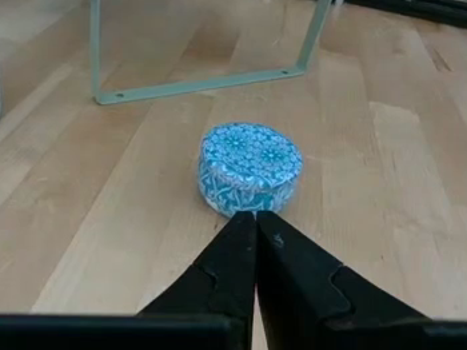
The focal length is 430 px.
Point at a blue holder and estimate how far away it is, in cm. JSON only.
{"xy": [251, 158], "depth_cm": 25.7}
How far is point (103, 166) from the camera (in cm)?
28.8
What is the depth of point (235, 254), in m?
0.08
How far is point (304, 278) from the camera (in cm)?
7.0
